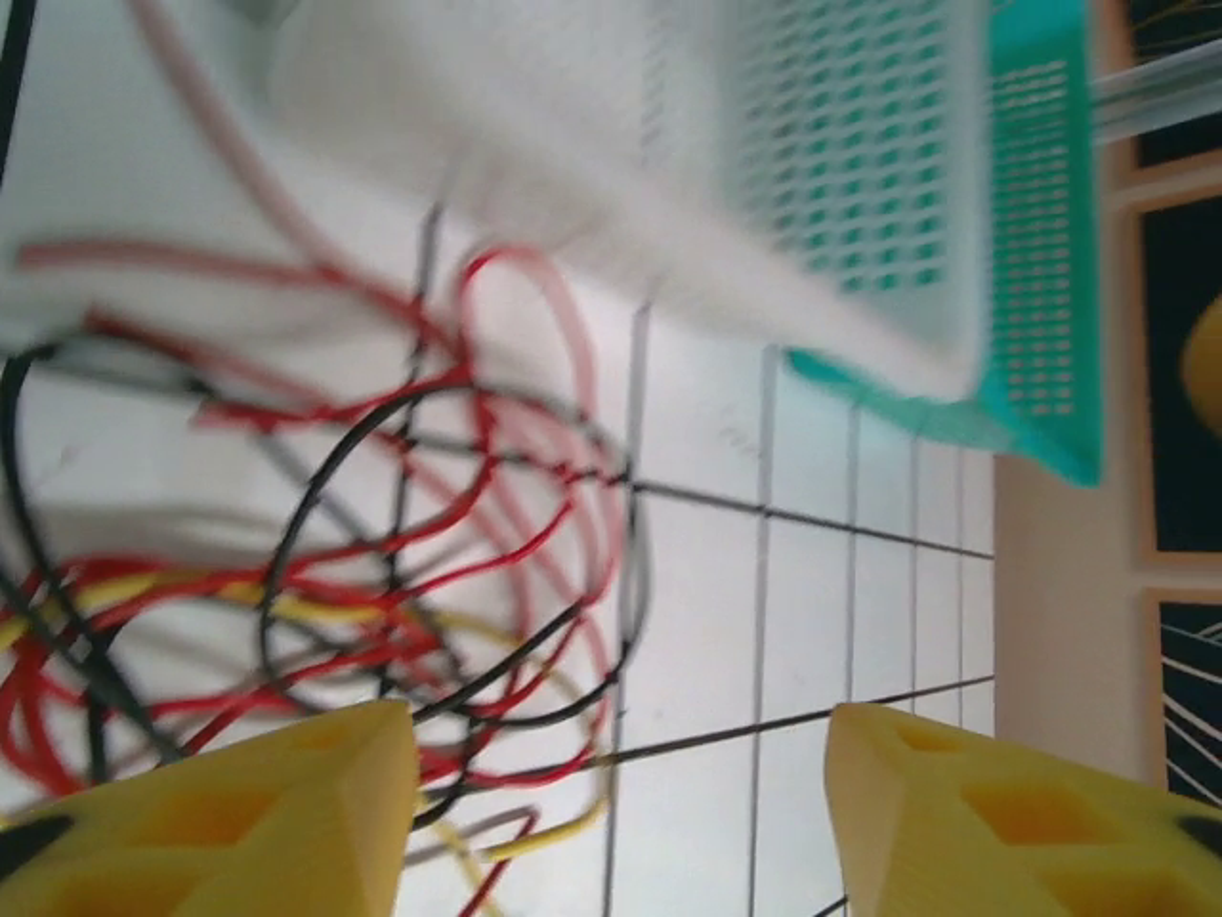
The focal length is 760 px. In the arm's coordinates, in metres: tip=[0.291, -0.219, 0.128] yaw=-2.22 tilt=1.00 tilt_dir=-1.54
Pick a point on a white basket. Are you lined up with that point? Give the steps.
White basket: pixel (766, 167)
Where the gripper would land if lowered straight down: (205, 645)
Offset right in the image ≈ 0.208 m
Offset up in the image ≈ 0.182 m
Image right, in the arm's axes = (cos(yaw), sin(yaw)) = (cos(-2.22), sin(-2.22)) = (-0.605, -0.797)
Image up, in the arm's axes = (-sin(yaw), cos(yaw)) = (0.797, -0.605)
Move = offset right × image right + offset up × image up = 0.208 × (-0.605, -0.797) + 0.182 × (0.797, -0.605) = (0.019, -0.276) m
New position = tip + move = (0.291, -0.219) + (0.019, -0.276) = (0.310, -0.495) m
Distance to move = √(0.019² + (-0.276)²) = 0.277 m
Lined up (within 0.02 m)? 0.277 ≥ 0.02, so no
